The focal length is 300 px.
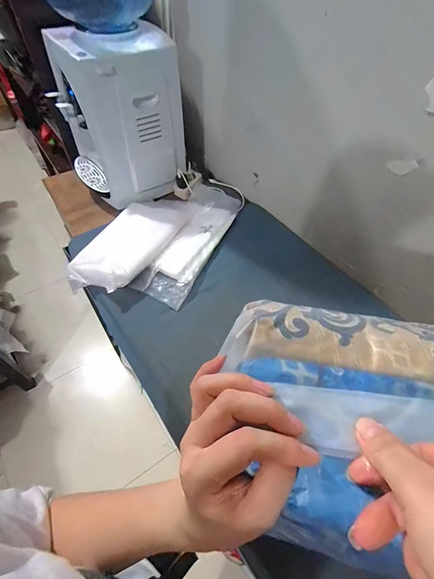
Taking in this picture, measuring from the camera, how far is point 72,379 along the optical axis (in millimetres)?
1471

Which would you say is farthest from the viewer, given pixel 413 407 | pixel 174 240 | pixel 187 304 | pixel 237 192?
pixel 237 192

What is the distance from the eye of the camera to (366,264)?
766mm

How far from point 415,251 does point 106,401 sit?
4.769 ft

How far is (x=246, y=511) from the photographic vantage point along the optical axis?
18.0 centimetres

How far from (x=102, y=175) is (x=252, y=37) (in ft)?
2.12

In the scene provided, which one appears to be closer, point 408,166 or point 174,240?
point 408,166

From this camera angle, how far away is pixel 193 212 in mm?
959

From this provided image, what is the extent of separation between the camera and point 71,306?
196.3cm

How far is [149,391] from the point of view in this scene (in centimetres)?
74.1

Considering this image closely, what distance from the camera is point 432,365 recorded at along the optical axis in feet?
0.70

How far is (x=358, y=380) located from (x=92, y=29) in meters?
1.04

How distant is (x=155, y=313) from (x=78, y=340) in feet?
3.43

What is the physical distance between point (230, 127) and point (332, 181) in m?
0.54

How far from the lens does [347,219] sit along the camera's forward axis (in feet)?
2.51

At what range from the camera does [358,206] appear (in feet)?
2.40

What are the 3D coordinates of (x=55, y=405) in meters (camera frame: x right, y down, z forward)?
(-0.777, 0.557, 1.424)

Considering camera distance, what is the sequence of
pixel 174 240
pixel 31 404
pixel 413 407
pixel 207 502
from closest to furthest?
pixel 207 502
pixel 413 407
pixel 174 240
pixel 31 404

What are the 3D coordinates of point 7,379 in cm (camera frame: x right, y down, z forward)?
(-93.2, 40.4, 132.8)

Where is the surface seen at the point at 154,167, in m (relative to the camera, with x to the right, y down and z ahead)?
(-0.226, -0.436, 1.102)

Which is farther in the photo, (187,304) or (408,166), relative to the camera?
(187,304)

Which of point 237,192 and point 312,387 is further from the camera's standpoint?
point 237,192

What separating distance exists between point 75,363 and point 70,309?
57.6 centimetres
